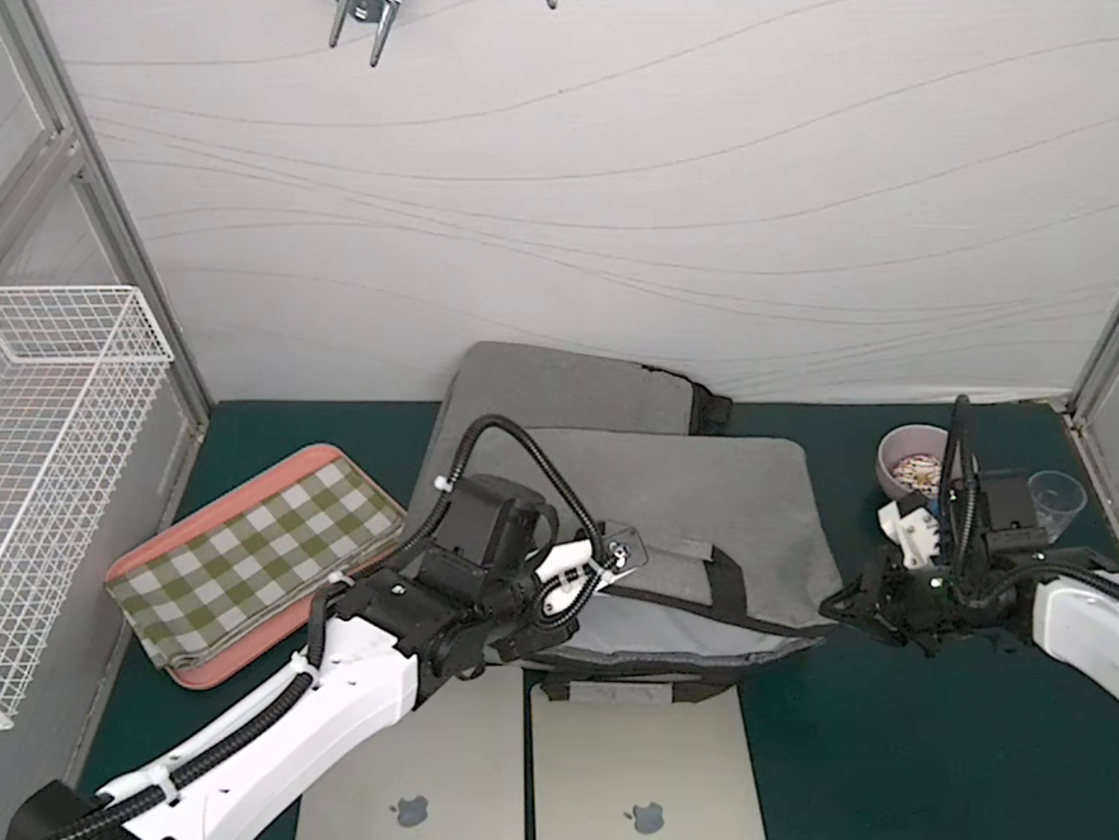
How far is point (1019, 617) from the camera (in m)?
0.680
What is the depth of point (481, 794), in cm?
89.4
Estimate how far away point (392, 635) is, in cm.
57.0
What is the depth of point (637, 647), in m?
0.924
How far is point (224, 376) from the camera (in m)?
1.231
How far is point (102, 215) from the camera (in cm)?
100.7
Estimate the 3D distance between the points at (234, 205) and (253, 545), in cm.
38.3
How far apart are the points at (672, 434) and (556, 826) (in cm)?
47.9
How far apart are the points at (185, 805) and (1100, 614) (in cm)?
55.6
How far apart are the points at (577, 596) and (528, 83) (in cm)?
53.9
